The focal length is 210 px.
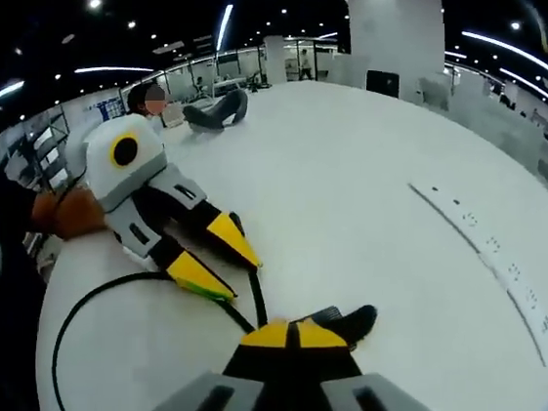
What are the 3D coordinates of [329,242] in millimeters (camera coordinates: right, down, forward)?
(46, 30, 163)

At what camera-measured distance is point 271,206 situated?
21.0cm

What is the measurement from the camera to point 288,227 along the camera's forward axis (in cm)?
18.3

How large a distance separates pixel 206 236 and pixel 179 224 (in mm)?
85

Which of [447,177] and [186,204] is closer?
[186,204]

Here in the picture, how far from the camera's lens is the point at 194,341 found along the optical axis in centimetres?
11.0

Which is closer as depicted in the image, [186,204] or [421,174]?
[186,204]

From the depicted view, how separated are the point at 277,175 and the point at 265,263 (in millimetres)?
132

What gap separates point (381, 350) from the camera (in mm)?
88

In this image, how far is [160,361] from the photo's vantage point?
9.6 centimetres

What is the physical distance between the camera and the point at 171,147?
44.3 centimetres

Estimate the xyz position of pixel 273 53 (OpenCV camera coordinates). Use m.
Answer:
(-0.127, -4.356, 4.685)

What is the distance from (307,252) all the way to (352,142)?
0.245 m

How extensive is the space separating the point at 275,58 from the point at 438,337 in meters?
6.384

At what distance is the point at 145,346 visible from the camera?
10.5cm

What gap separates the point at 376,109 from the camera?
1.728 feet

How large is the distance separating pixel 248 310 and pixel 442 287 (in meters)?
0.147

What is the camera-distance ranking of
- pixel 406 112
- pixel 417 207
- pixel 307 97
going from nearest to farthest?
1. pixel 417 207
2. pixel 406 112
3. pixel 307 97

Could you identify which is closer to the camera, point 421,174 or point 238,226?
point 238,226

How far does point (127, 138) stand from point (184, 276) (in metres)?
0.111

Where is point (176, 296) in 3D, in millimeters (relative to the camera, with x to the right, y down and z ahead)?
(-79, 70, 139)

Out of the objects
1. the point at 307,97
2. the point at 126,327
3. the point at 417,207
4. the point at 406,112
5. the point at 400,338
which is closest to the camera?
the point at 400,338

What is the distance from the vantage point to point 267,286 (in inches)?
5.48
